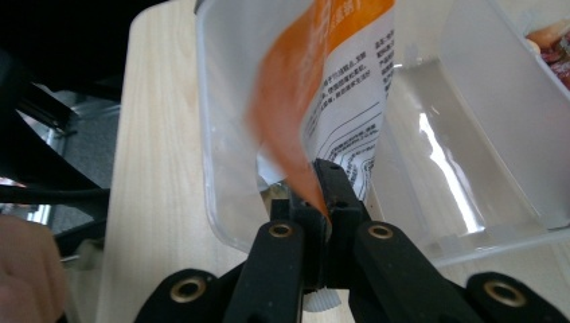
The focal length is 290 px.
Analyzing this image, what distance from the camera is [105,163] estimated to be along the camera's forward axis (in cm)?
108.9

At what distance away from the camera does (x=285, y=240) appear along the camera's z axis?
6.7 cm

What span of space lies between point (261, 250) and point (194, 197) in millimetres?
155

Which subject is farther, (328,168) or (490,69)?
(490,69)

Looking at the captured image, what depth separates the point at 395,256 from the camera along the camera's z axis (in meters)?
0.061

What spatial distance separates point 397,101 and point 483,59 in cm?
5.4

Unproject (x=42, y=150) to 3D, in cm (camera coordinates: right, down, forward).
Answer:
(-28.4, -1.3, 33.9)

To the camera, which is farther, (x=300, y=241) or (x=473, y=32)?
(x=473, y=32)

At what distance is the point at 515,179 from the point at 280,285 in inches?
6.82

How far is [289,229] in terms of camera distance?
0.072 meters

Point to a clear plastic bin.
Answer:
(222, 135)

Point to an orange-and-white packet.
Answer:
[336, 81]

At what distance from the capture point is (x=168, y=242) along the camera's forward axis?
19.6 centimetres

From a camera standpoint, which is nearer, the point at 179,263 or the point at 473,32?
the point at 473,32

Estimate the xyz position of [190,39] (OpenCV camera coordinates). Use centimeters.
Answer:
(-9.0, -11.5, 27.6)

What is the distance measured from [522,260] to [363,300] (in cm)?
13.4

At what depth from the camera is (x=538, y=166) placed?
15.6 cm

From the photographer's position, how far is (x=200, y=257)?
0.187m

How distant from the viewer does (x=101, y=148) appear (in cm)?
112.2
